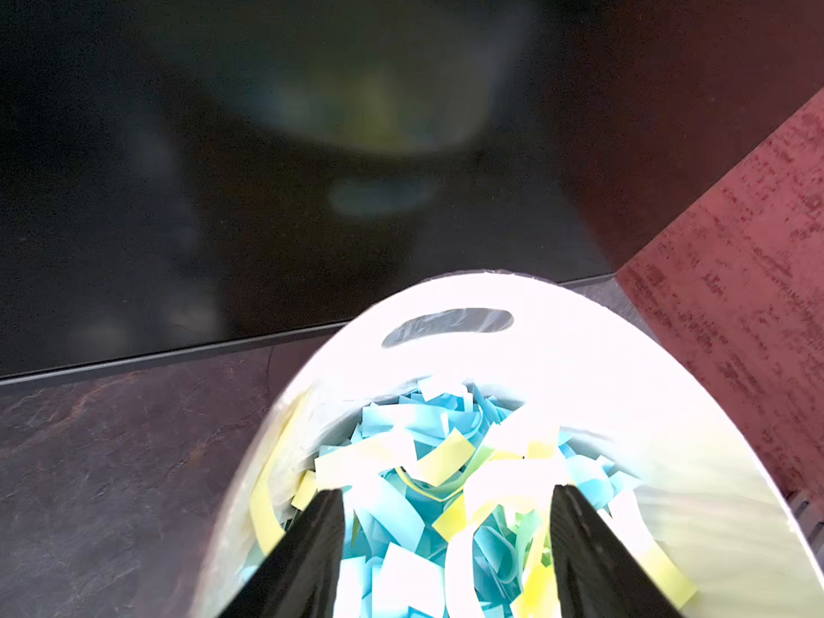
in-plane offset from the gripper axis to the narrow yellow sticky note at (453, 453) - Right 3 mm, then down 105 mm
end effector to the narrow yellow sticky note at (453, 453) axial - 107 mm
